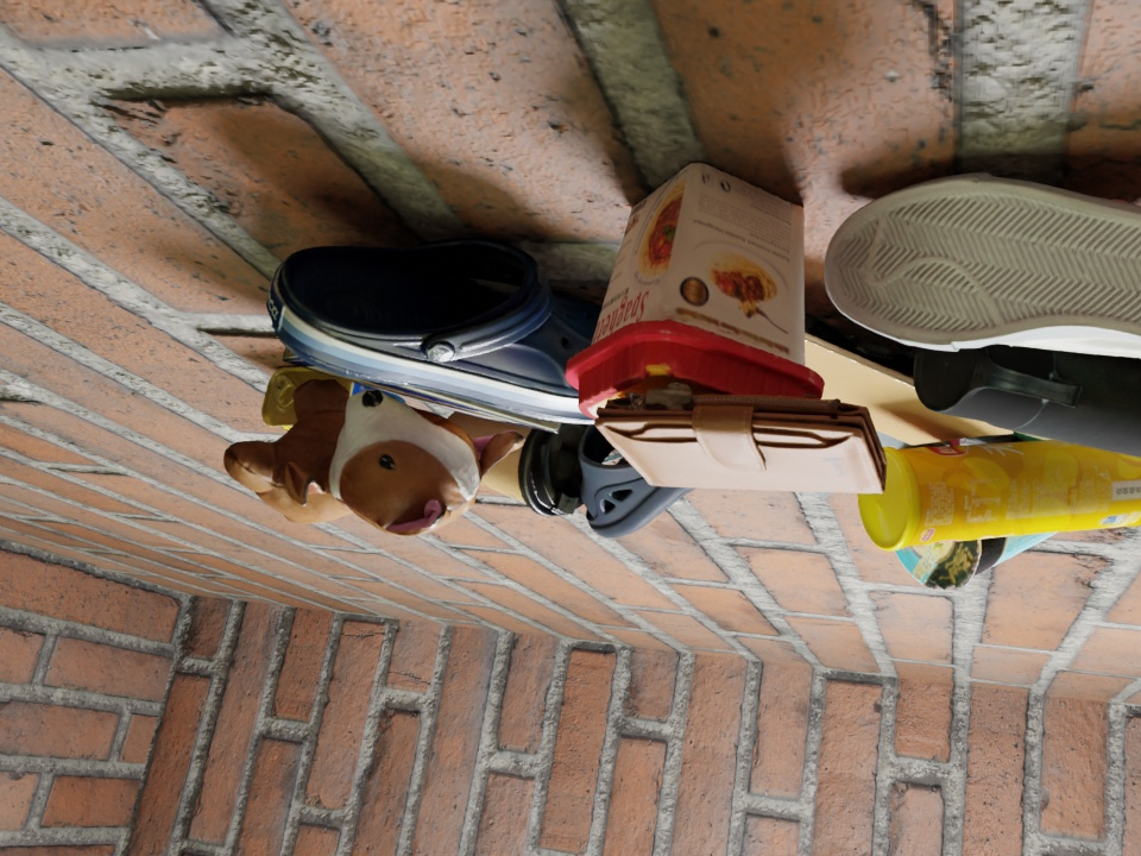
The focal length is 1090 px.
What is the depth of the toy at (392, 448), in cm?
81.4
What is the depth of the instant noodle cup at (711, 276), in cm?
58.9
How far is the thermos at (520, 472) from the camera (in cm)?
96.3
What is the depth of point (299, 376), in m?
0.972
